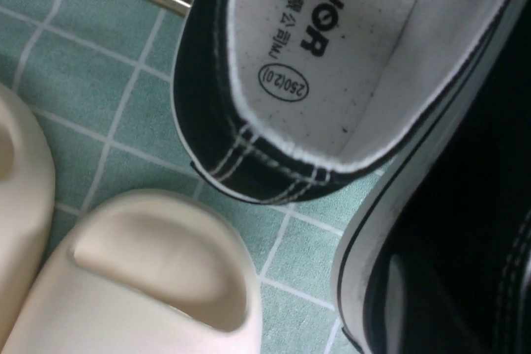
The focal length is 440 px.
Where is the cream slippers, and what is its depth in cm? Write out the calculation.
Location: (146, 275)
Endpoints: (41, 272), (255, 272)
Apparent size = 255 − 41 = 214 px
Real size ≈ 9.3 cm
Depth = focal length × real size / apparent size = 440 × 9.3 / 214 = 19.1 cm
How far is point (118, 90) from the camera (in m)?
0.211
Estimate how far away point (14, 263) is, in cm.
18.2
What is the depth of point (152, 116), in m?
0.213
